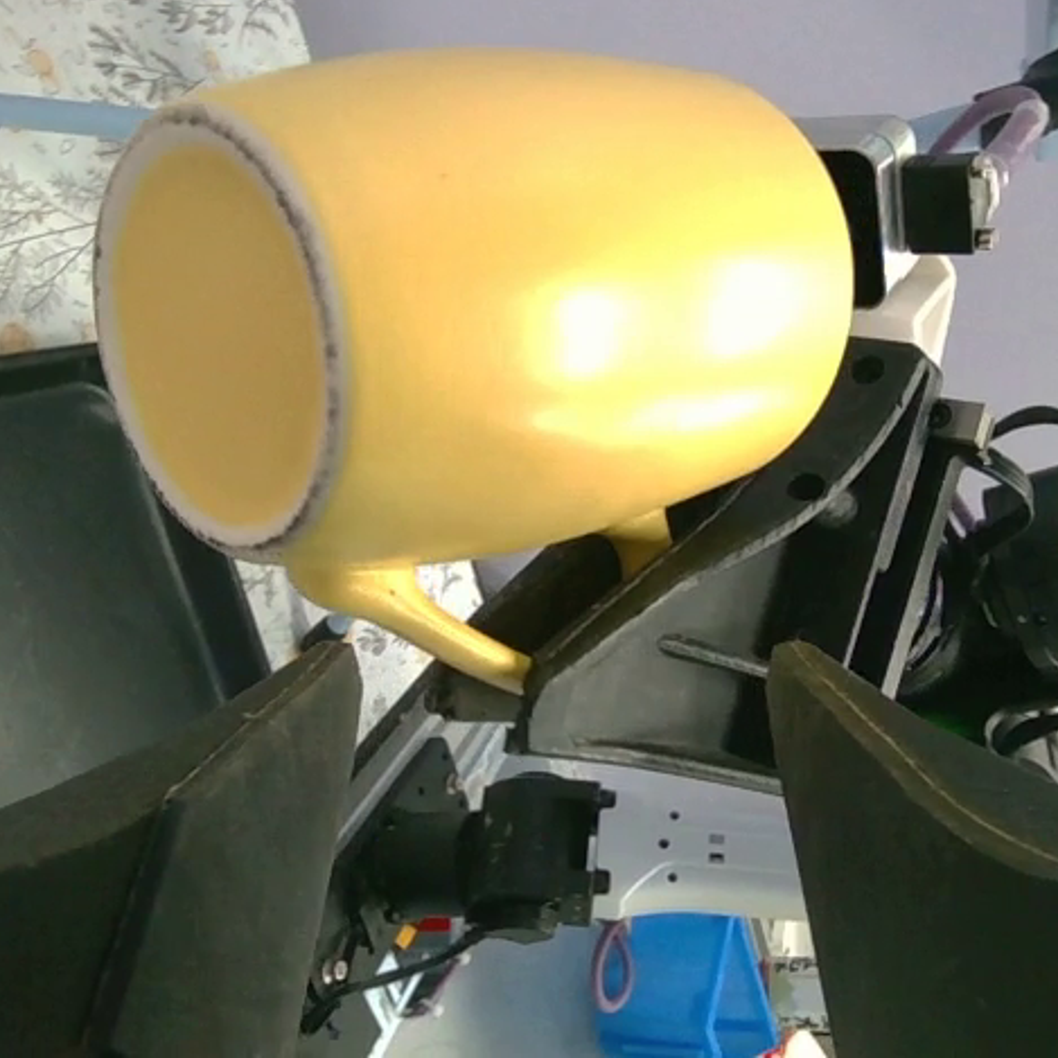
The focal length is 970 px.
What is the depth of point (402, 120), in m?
0.114
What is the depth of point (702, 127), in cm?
14.1
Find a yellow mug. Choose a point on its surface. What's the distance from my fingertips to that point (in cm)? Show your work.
Where the fingertips would meet: at (568, 649), depth: about 14.9 cm
Yellow mug: at (474, 262), depth: about 11.3 cm
Forward = object depth - fingertip depth = 11.3 - 14.9 = -3.6 cm
Right of the fingertips: about -1.0 cm
Down from the fingertips: about -5.0 cm
Total distance = sqrt(forward^2 + right^2 + down^2) = sqrt((-3.6)^2 + (-1.0)^2 + (-5.0)^2) = 6.2 cm
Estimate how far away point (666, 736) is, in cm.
18.9
